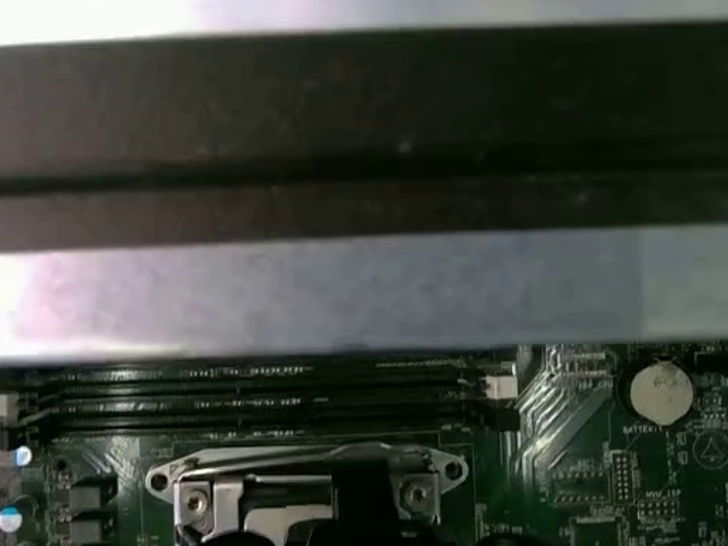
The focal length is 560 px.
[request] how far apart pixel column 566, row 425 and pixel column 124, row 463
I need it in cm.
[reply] 14.3
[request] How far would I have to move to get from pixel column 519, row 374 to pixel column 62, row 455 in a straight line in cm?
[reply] 14.9
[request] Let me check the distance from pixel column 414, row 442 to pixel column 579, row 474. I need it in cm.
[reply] 5.5
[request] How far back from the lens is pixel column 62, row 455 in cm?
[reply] 17.3
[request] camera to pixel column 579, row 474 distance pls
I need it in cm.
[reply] 18.4
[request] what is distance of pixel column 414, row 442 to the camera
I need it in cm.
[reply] 18.0
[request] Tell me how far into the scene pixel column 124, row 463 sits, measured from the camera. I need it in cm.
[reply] 17.5
